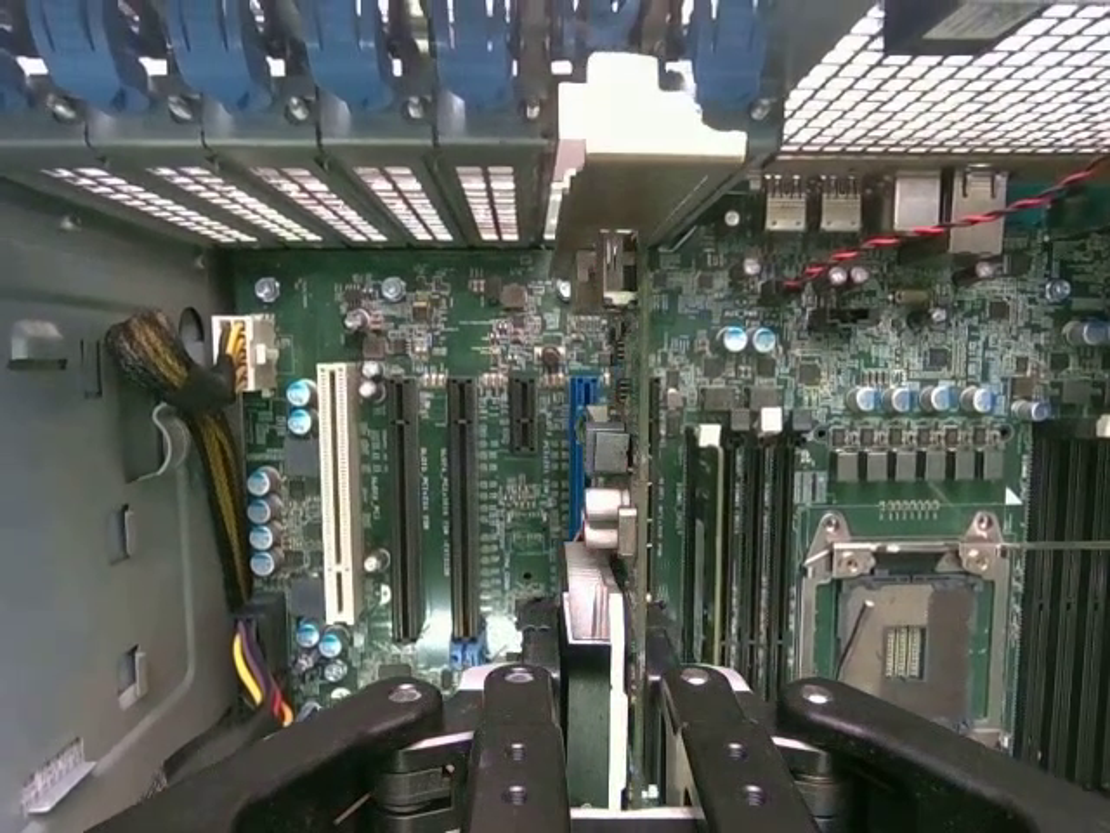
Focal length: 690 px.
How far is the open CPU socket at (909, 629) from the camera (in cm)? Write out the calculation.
Actual size ≈ 7.8 cm
Opposite edges: (798, 629), (1006, 629)
Apparent size = 1006 - 798 = 208 px
Depth = focal length * actual size / apparent size = 690 * 7.8 / 208 = 25.9 cm
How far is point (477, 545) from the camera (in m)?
0.236
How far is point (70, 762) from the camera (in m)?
0.155
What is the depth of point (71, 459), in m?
0.157
